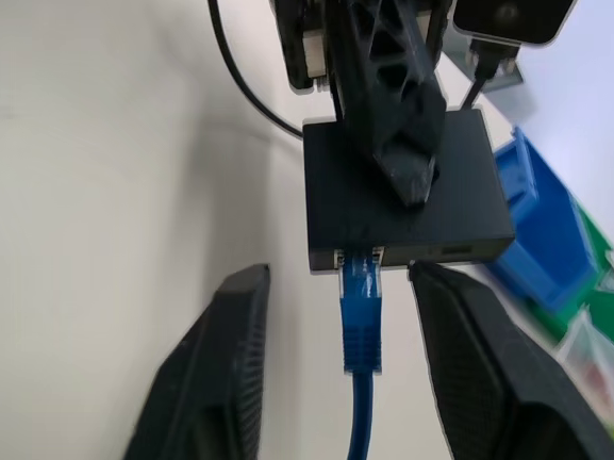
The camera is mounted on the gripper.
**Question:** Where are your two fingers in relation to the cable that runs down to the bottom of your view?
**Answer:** On either side of it

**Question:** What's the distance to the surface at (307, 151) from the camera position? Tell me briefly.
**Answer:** Roughly 4.8in.

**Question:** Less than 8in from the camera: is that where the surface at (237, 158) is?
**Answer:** no

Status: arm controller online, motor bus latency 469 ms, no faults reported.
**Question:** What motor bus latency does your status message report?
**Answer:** 469 ms

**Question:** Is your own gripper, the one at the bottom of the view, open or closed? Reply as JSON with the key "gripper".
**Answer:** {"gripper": "open"}

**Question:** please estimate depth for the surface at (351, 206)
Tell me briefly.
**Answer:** It's roughly 4.5in from the lens.

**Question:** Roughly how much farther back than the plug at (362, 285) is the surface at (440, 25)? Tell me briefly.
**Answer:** 1.8in, approximately.

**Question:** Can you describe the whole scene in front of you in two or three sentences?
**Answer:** A black box sits over a pale surface, with a blue network cable plugged into its near side and a black mechanical arm or gripper reaching over its top. My two dark fingers come in from the bottom on either side of the cable. Blurry blue and green containers are in the background on the right.

